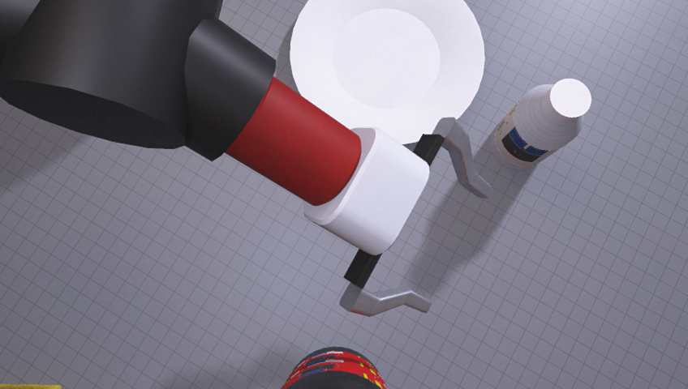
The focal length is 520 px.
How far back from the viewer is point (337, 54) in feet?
1.659

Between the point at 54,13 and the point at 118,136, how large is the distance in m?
0.075

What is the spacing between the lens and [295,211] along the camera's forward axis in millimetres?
479

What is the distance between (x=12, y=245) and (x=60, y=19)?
33.7cm

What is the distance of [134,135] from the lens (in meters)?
0.267

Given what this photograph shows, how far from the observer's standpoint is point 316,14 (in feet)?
1.653

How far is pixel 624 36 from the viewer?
0.517 meters

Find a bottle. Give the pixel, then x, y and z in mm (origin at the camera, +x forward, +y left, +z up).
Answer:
(540, 124), at (400, -151, 54)

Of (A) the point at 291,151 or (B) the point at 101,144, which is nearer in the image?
(A) the point at 291,151

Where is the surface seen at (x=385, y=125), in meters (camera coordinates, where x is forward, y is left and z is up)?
(0.484, -0.039, 0.064)

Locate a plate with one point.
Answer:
(388, 62)

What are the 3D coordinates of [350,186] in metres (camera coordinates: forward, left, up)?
(0.291, -0.003, 0.004)

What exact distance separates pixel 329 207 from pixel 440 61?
0.881ft

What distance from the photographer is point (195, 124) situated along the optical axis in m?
0.255

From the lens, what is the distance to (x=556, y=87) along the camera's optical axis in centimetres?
38.1

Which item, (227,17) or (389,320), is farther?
(227,17)

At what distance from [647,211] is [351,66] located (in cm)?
30.8

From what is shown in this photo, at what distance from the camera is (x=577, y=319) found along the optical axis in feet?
1.517

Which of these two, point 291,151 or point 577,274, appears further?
point 577,274
